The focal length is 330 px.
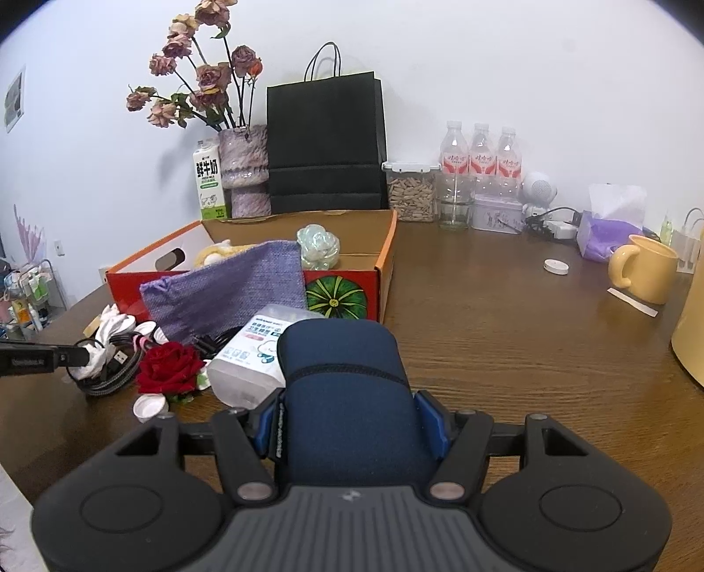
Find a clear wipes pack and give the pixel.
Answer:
(260, 348)

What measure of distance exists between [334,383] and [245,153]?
71.0 cm

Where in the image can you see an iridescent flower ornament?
(318, 246)

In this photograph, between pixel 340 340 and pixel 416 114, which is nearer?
pixel 340 340

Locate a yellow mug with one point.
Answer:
(647, 274)

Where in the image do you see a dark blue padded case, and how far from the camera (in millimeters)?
(343,387), 116 millimeters

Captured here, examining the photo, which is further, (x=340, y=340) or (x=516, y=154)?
(x=516, y=154)

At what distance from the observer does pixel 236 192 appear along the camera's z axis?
715 mm

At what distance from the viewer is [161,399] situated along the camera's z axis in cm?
22.3

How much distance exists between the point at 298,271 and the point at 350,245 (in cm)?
23.8

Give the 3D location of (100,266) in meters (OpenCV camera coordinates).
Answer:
(-1.121, -0.230, 1.125)

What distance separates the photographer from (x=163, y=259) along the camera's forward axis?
1.340ft

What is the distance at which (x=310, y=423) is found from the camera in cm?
10.3

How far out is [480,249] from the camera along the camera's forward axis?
1.656ft

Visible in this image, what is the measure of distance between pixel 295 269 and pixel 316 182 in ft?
1.571

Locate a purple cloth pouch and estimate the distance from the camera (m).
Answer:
(229, 290), 0.263 m

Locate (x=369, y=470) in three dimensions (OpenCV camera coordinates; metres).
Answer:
(0.005, 0.045, 0.090)

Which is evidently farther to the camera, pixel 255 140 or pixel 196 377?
pixel 255 140

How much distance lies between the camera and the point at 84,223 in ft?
3.374

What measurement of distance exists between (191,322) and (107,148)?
3.723 ft

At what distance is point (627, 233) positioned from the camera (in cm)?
42.6

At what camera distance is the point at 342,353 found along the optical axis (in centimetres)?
13.1
